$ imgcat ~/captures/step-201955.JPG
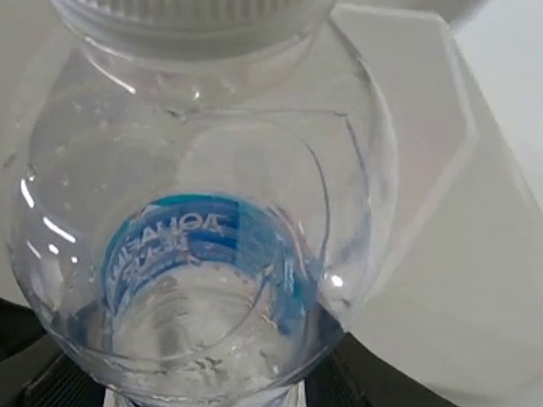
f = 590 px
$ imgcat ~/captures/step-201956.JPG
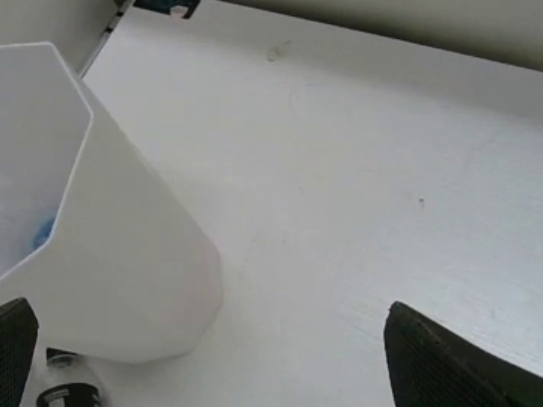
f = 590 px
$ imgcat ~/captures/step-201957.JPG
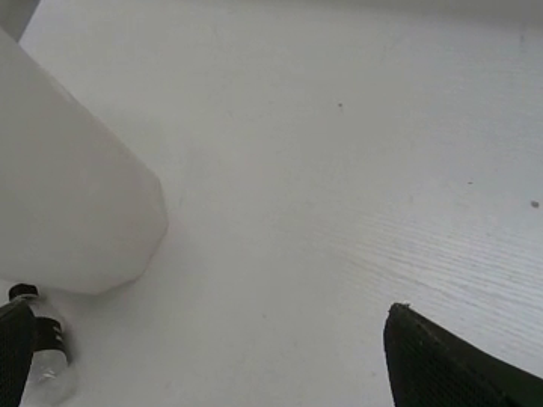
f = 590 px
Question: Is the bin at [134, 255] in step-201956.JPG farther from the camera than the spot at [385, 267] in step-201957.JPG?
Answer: no

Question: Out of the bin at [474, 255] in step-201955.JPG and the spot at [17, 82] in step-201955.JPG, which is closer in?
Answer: the bin at [474, 255] in step-201955.JPG

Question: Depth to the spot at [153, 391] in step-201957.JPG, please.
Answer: ~577 millimetres

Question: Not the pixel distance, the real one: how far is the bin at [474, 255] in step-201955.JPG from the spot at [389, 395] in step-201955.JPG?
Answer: ~253 millimetres

